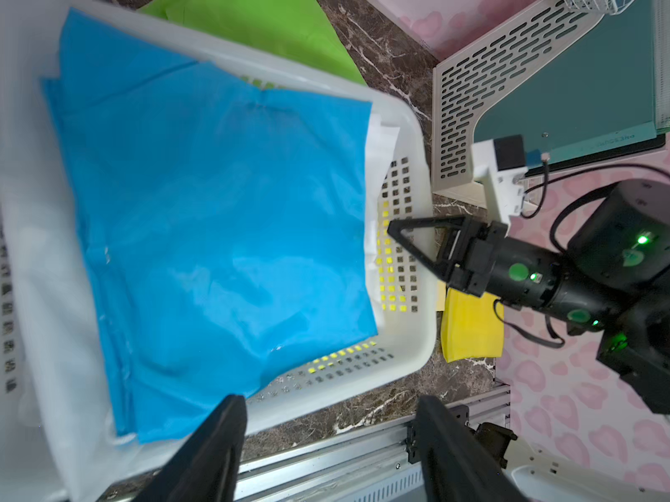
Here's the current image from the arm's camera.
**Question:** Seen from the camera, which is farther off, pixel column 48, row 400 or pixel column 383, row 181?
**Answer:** Pixel column 383, row 181.

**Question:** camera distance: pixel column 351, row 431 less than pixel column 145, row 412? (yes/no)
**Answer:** No.

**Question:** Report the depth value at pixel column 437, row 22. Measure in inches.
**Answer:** 22.3 inches.

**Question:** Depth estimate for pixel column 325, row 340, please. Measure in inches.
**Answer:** 10.5 inches.

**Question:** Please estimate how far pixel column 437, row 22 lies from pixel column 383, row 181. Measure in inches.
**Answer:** 17.9 inches.

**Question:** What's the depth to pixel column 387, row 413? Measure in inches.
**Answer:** 20.0 inches.

